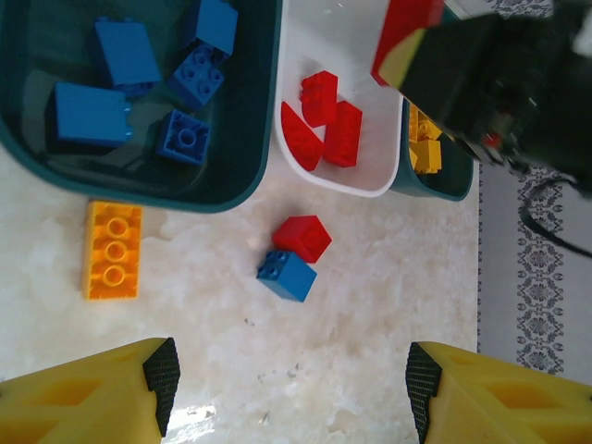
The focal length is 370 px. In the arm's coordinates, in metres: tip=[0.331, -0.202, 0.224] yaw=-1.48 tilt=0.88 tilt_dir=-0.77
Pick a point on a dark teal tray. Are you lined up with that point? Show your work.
Dark teal tray: at (43, 32)
Going straight down, the gripper lands at: (95, 293)
Offset right in the image ≈ -0.035 m
Offset up in the image ≈ 0.168 m
Image right, in the arm's axes = (cos(yaw), sin(yaw)) = (cos(-1.48), sin(-1.48)) = (0.091, -0.996)
Image up, in the arm's axes = (-sin(yaw), cos(yaw)) = (0.996, 0.091)
Move = offset right × image right + offset up × image up = -0.035 × (0.091, -0.996) + 0.168 × (0.996, 0.091) = (0.164, 0.050) m
New position = tip + move = (0.331, -0.202) + (0.164, 0.050) = (0.495, -0.152) m
Length of the move = √(0.164² + 0.050²) = 0.171 m
Lined up (within 0.02 m)? 0.171 ≥ 0.02, so no
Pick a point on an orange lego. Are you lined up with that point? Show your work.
Orange lego: at (114, 224)
Going straight down, the gripper lands at: (95, 293)
Offset right in the image ≈ 0.009 m
Offset up in the image ≈ 0.045 m
Image right, in the arm's axes = (cos(yaw), sin(yaw)) = (cos(-1.48), sin(-1.48)) = (0.091, -0.996)
Image up, in the arm's axes = (-sin(yaw), cos(yaw)) = (0.996, 0.091)
Move = offset right × image right + offset up × image up = 0.009 × (0.091, -0.996) + 0.045 × (0.996, 0.091) = (0.046, -0.005) m
New position = tip + move = (0.331, -0.202) + (0.046, -0.005) = (0.377, -0.207) m
Length of the move = √(0.046² + (-0.005)²) = 0.046 m
Lined up (within 0.02 m)? 0.046 ≥ 0.02, so no
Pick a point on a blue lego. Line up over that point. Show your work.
Blue lego: at (289, 277)
Going straight down, the gripper lands at: (95, 293)
Offset right in the image ≈ 0.153 m
Offset up in the image ≈ 0.005 m
Image right, in the arm's axes = (cos(yaw), sin(yaw)) = (cos(-1.48), sin(-1.48)) = (0.091, -0.996)
Image up, in the arm's axes = (-sin(yaw), cos(yaw)) = (0.996, 0.091)
Move = offset right × image right + offset up × image up = 0.153 × (0.091, -0.996) + 0.005 × (0.996, 0.091) = (0.019, -0.152) m
New position = tip + move = (0.331, -0.202) + (0.019, -0.152) = (0.350, -0.354) m
Length of the move = √(0.019² + (-0.152)²) = 0.153 m
Lined up to begin with (within 0.02 m)? 0.153 ≥ 0.02, so no
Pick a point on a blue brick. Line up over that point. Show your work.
Blue brick: at (183, 136)
Going straight down, the gripper lands at: (95, 293)
Offset right in the image ≈ 0.056 m
Offset up in the image ≈ 0.114 m
Image right, in the arm's axes = (cos(yaw), sin(yaw)) = (cos(-1.48), sin(-1.48)) = (0.091, -0.996)
Image up, in the arm's axes = (-sin(yaw), cos(yaw)) = (0.996, 0.091)
Move = offset right × image right + offset up × image up = 0.056 × (0.091, -0.996) + 0.114 × (0.996, 0.091) = (0.119, -0.045) m
New position = tip + move = (0.331, -0.202) + (0.119, -0.045) = (0.450, -0.247) m
Length of the move = √(0.119² + (-0.045)²) = 0.127 m
Lined up to begin with (within 0.02 m)? 0.127 ≥ 0.02, so no
